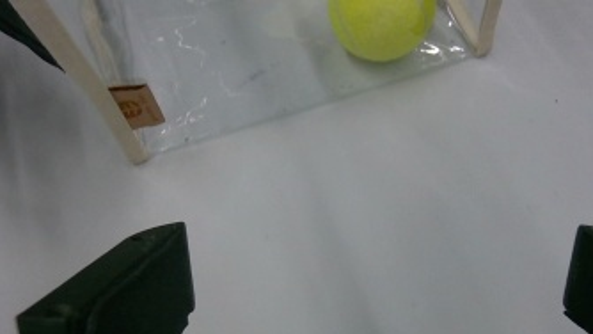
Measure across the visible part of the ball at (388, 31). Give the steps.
Actual span ~ 5.8 cm
Endpoints: (334, 31), (428, 31)
Apparent span = 428 - 334 = 94 px
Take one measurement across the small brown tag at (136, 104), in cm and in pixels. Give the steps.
Actual span ~ 1.8 cm
Endpoints: (121, 113), (151, 96)
Apparent span = sqrt((151 - 121)**2 + (113 - 96)**2) = 34 px
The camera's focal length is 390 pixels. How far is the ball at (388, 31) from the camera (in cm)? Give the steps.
Depth = focal length * actual span / apparent span = 390 * 5.8 / 94 = 24.1 cm
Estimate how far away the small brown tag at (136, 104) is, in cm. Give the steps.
Depth = focal length * actual span / apparent span = 390 * 1.8 / 34 = 20.6 cm
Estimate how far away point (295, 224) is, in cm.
22.4
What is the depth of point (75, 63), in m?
0.162
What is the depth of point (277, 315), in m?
0.207
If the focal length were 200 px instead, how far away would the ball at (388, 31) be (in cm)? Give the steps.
Depth = focal length * actual span / apparent span = 200 * 5.8 / 94 = 12.3 cm
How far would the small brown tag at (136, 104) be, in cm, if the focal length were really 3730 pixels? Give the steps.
Depth = focal length * actual span / apparent span = 3730 * 1.8 / 34 = 197.5 cm
